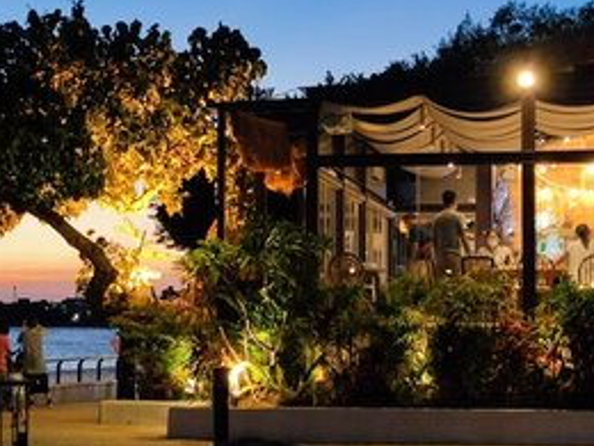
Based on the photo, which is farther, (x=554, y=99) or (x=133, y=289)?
(x=133, y=289)

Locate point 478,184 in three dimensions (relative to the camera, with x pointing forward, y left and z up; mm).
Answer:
(24959, -2489, 537)

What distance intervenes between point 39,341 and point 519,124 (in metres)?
7.87

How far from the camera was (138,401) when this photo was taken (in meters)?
20.9

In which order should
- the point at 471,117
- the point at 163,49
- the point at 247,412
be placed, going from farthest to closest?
the point at 163,49 → the point at 471,117 → the point at 247,412

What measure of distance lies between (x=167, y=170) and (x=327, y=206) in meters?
7.68

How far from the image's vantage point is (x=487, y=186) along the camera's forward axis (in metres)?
25.0

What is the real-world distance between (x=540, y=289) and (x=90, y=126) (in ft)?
31.8

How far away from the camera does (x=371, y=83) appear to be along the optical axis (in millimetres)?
22701

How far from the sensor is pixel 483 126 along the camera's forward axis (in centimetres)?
2133

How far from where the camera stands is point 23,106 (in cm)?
2857

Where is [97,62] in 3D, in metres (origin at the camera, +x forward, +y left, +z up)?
(28.98, 3.24, 2.60)

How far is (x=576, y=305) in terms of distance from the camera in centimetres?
1789

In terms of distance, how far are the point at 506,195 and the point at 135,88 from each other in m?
7.01

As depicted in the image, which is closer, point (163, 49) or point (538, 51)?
point (538, 51)

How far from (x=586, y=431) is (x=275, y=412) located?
2967 millimetres

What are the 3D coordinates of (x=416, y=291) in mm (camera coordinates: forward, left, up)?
(18880, -1243, -712)

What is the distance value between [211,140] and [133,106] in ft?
4.98

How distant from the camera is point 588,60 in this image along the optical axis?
67.4 feet

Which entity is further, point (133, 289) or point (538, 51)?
point (133, 289)

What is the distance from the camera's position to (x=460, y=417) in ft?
56.9

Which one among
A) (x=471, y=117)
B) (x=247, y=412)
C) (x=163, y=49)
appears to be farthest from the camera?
(x=163, y=49)

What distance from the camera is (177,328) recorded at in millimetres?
20660
